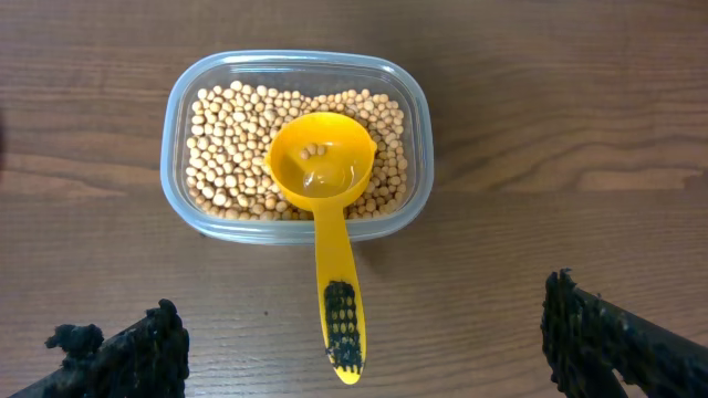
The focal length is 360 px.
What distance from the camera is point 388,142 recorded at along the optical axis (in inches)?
9.60

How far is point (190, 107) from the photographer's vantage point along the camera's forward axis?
222 mm

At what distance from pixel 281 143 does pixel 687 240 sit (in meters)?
0.345

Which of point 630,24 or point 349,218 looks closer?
point 349,218

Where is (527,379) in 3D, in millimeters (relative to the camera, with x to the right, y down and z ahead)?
(130, 135, 262)

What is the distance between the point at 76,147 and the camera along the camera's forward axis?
0.272 m

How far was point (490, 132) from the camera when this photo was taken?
12.20 inches

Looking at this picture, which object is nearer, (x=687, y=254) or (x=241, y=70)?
(x=241, y=70)

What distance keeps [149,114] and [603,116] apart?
39.3 cm

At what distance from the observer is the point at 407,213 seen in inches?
8.25

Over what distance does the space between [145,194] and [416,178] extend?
201mm

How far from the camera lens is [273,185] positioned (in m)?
0.233

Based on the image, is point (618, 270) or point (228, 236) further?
point (618, 270)

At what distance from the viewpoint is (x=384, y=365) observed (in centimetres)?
25.5

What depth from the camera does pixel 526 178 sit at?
302 millimetres

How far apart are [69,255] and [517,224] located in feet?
1.110

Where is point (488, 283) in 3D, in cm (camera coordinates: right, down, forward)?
(10.7, 6.7, 27.7)
